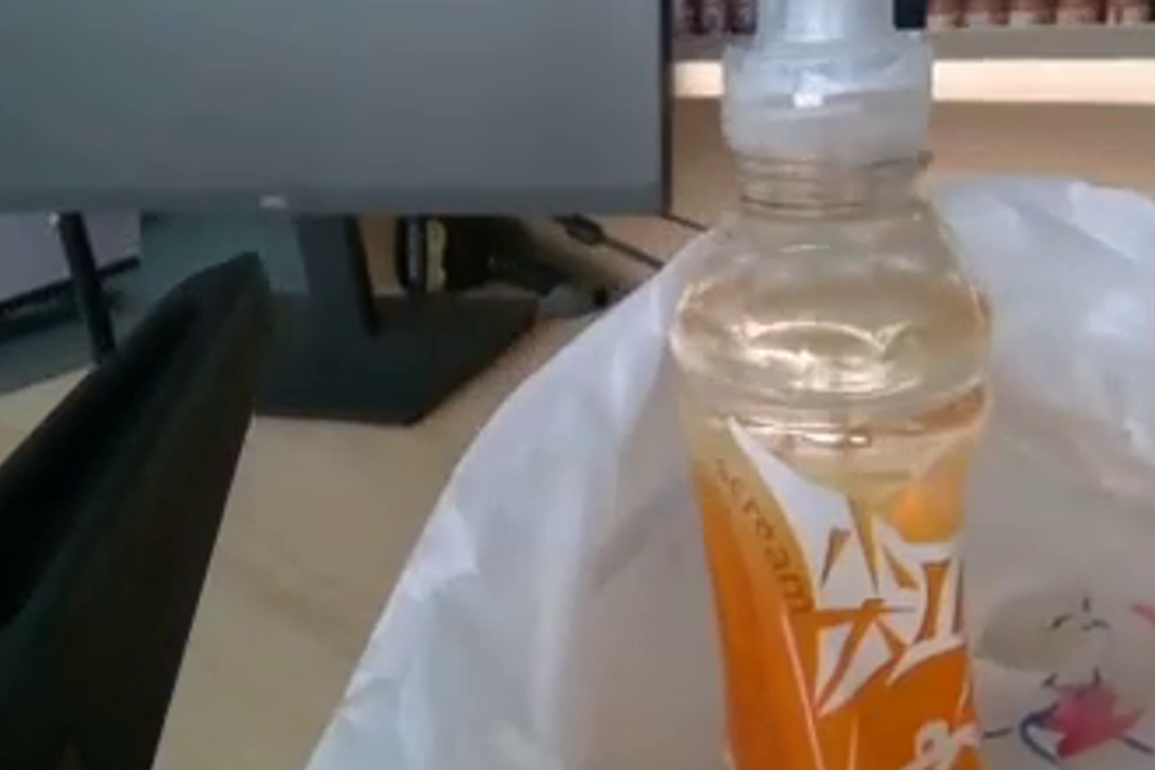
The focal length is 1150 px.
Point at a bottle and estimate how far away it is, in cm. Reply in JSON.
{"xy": [831, 327], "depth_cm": 22.3}
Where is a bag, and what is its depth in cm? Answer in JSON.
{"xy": [519, 757], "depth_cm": 18.1}
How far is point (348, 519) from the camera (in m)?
0.565
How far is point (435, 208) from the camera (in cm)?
65.6
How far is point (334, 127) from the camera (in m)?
0.648
